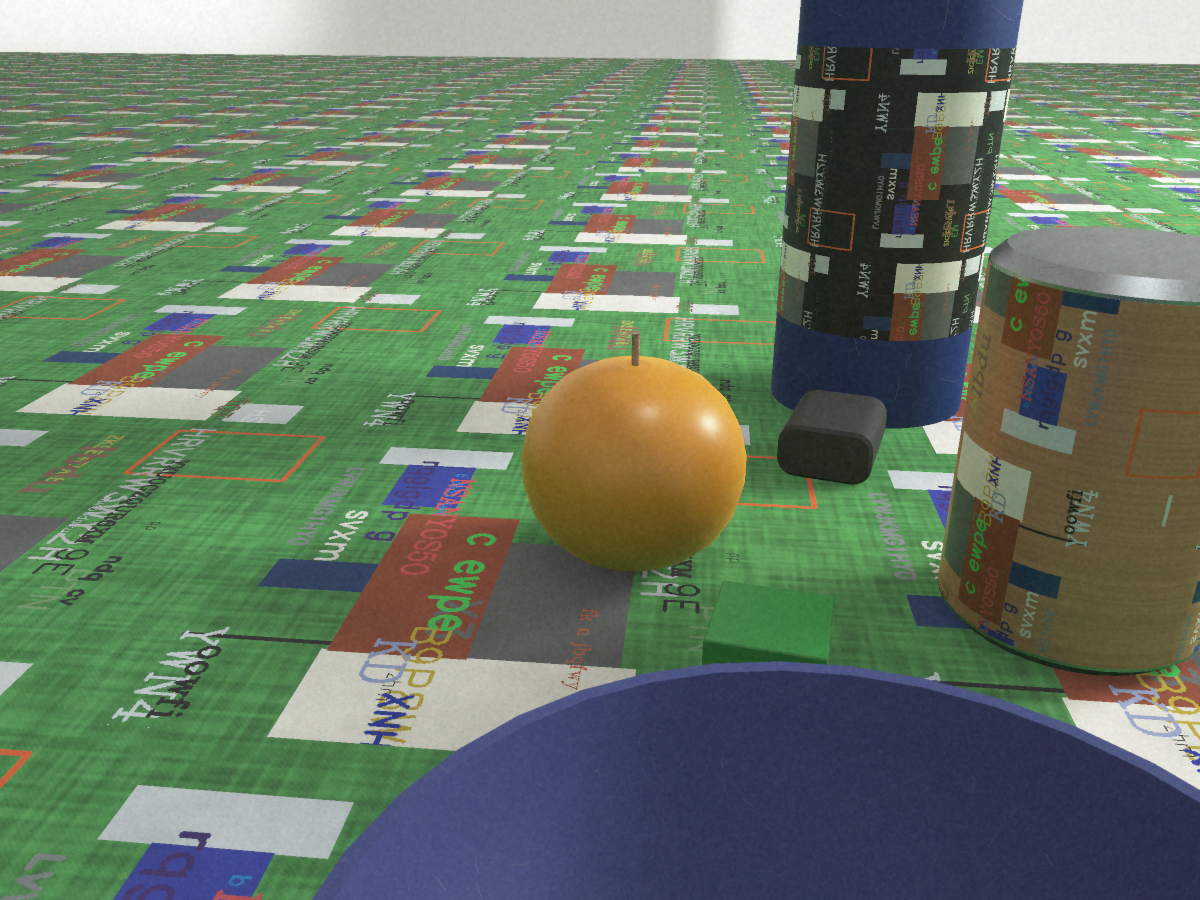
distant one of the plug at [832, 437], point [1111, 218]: Point [1111, 218]
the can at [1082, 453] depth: 25 cm
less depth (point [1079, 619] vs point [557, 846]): Point [557, 846]
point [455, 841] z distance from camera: 17 cm
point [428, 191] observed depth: 103 cm
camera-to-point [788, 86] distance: 266 cm
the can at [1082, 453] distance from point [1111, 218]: 78 cm
